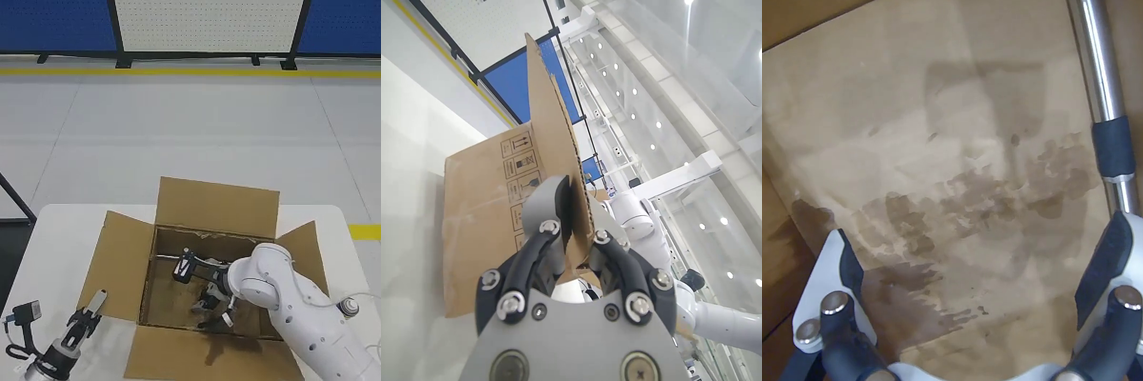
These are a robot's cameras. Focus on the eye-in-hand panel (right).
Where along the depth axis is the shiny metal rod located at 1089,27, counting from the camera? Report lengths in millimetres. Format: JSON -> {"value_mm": 148}
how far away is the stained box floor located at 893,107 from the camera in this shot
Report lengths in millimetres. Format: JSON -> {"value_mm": 183}
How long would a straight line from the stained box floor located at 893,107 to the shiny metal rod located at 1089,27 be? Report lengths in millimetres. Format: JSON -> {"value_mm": 134}
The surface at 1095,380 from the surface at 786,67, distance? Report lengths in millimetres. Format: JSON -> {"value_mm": 229}
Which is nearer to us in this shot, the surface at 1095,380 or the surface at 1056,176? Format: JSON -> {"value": "surface at 1095,380"}
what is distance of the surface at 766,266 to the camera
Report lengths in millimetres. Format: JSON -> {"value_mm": 169}
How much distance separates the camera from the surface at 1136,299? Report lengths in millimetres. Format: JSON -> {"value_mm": 65}
